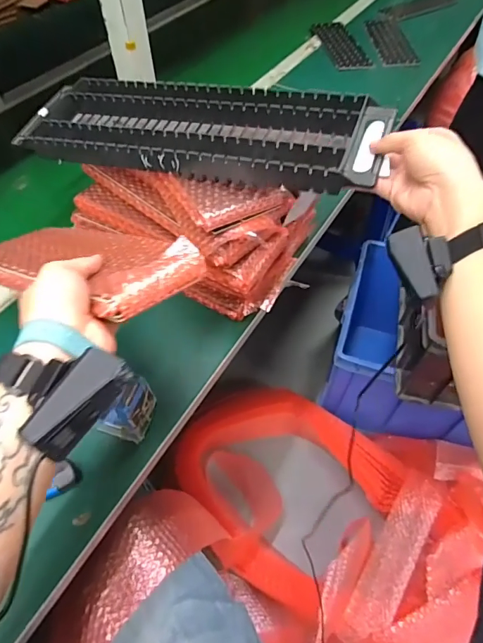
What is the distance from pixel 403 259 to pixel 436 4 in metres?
1.259

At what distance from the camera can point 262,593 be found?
966 mm

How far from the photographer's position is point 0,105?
892 millimetres

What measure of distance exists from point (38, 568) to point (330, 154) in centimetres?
50.1

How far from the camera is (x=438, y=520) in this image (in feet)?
3.180

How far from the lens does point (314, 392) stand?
4.731 feet

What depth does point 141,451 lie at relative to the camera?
47.7 centimetres

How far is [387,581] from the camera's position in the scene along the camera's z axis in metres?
0.921

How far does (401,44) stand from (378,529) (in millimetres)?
1223

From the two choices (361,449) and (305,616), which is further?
(361,449)

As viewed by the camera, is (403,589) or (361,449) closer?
(403,589)

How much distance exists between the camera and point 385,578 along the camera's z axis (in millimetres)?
923

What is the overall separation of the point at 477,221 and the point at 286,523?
3.113 ft

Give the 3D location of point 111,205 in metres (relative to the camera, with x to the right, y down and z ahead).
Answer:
(-0.178, -0.159, 0.581)

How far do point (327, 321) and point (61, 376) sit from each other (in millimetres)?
1292

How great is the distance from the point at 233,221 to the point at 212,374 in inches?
7.38

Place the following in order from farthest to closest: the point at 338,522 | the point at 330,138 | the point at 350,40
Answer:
the point at 350,40
the point at 338,522
the point at 330,138

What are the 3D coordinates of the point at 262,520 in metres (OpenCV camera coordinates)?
(0.058, 0.540, 1.151)

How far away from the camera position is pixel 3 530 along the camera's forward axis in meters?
0.256

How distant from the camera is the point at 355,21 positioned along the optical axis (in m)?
1.179

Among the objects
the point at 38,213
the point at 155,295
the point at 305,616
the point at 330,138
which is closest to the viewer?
the point at 155,295

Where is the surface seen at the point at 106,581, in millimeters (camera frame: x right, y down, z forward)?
(-158, 304, 496)

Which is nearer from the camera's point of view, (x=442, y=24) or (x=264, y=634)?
(x=264, y=634)
